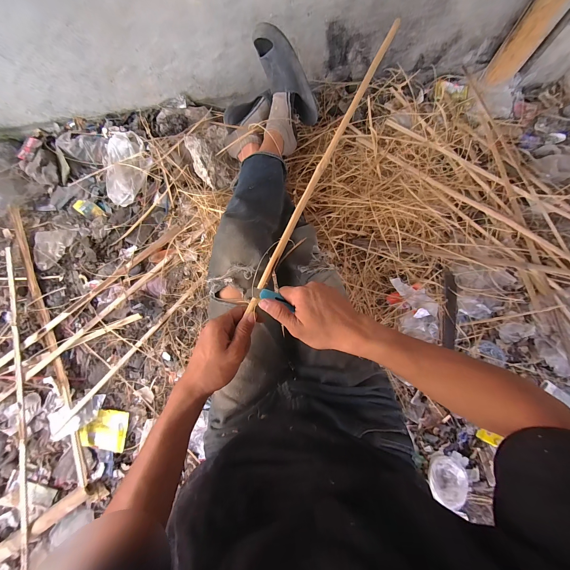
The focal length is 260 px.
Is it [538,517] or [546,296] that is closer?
[538,517]

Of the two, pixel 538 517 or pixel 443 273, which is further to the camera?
pixel 443 273

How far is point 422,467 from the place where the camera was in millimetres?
681

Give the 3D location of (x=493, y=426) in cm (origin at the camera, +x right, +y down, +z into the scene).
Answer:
(24.9, 16.9, 30.7)

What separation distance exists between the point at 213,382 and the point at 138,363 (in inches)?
22.54

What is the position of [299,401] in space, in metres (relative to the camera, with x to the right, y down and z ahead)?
(0.023, 0.194, 0.429)

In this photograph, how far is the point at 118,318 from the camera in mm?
795

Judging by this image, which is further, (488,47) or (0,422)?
(488,47)

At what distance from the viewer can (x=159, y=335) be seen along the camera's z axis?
2.550 ft

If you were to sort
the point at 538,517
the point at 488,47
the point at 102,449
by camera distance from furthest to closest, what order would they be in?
the point at 488,47 → the point at 102,449 → the point at 538,517

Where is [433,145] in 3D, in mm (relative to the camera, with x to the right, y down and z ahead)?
(493, -464, 854)

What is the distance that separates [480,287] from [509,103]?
723mm

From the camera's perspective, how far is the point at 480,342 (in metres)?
0.74

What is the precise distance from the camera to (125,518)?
0.28 m

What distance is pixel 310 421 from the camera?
0.40 metres

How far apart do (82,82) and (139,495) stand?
110.8cm

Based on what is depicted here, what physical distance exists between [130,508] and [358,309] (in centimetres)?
66.8

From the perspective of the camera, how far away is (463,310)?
0.76 metres

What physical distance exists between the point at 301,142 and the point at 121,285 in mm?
774

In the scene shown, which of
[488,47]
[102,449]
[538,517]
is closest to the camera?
[538,517]

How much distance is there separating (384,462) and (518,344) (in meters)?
0.62

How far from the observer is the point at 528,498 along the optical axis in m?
0.25

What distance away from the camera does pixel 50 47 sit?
2.329ft
